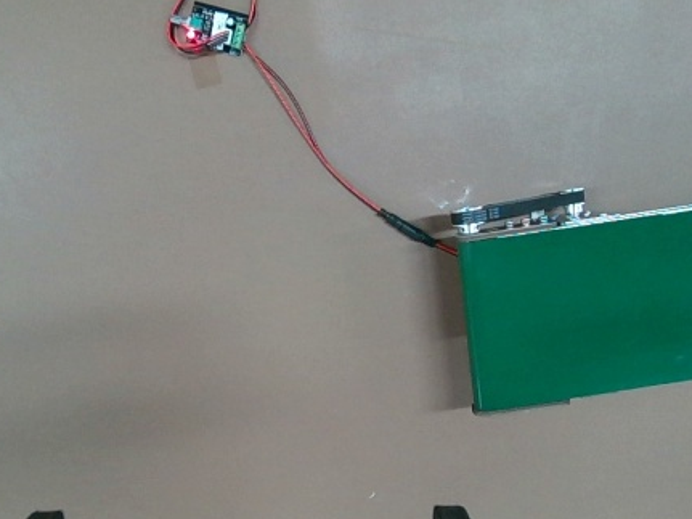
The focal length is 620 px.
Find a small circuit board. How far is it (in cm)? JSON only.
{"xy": [211, 20], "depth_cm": 53.4}
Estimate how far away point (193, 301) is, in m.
0.587
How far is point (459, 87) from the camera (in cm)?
55.4
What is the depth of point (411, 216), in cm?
57.4
